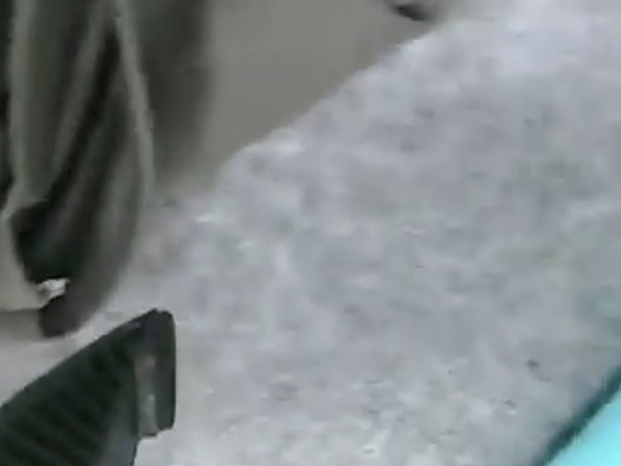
Prompt: Measure how much further back point <280, 403> is relative to point <521, 38>. In m, please.
Response: 0.037

Prompt: depth from camera for point <578, 142>
In m, please.
Response: 0.203

Prompt: Where along the depth axis is point <409, 352>, counting from the camera? In m, please.
Response: 0.224

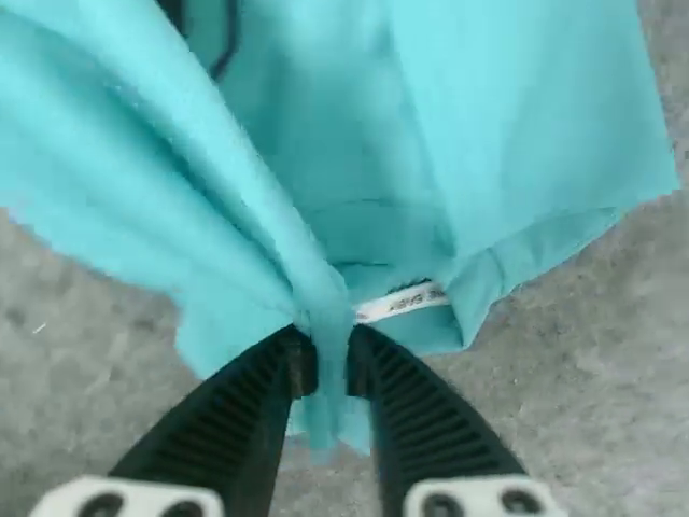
Prompt: depth from camera for point <299, 275>
In m, please.
Response: 0.125

Prompt: Where along the depth axis is point <521, 271>, counting from the camera? In m, please.
Response: 0.161

